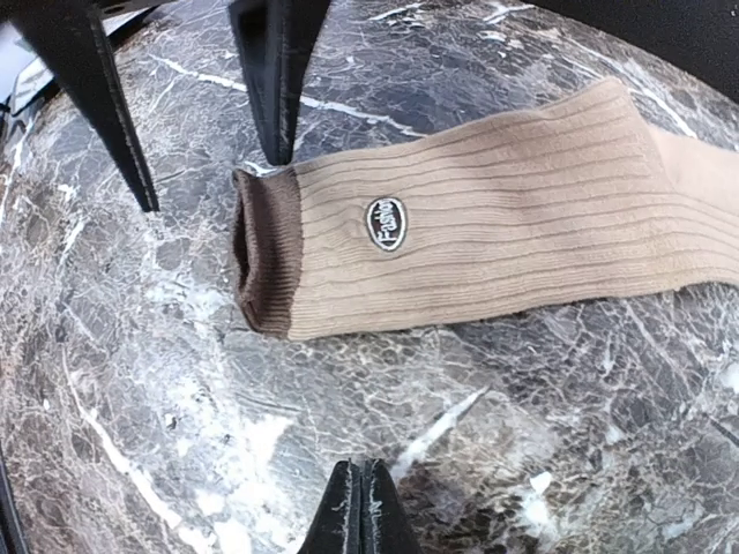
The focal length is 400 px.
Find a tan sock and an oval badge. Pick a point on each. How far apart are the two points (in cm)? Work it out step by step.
Tan sock: at (560, 202), depth ≈ 12.6 cm
Oval badge: at (386, 214), depth ≈ 13.7 cm
Offset in the image plane ≈ 6.2 cm
Depth offset = 13.7 − 12.6 = 1.1 cm
Straight-line distance = √(offset in the image plane² + depth offset²) = √(6.2² + 1.1²) = 6.3 cm
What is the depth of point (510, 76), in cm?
16.5
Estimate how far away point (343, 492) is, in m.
0.08
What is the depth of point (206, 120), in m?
0.19
